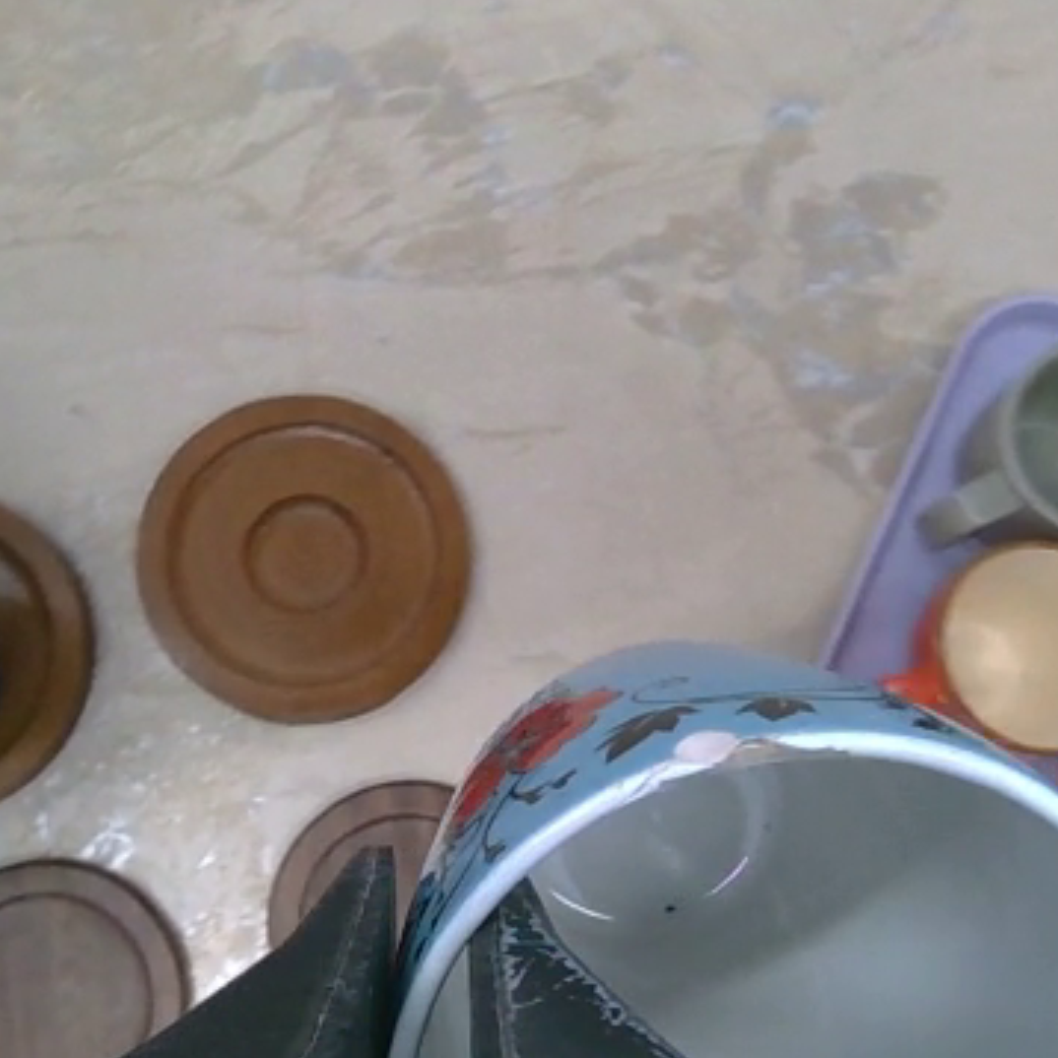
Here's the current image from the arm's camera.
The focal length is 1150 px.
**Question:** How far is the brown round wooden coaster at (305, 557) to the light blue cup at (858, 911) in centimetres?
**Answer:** 24.8 centimeters

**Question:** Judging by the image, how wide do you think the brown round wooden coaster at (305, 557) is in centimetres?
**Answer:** 10.7 centimeters

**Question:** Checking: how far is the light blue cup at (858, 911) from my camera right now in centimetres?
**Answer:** 17.9 centimeters

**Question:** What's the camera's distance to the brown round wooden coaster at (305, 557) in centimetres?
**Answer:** 38.2 centimeters

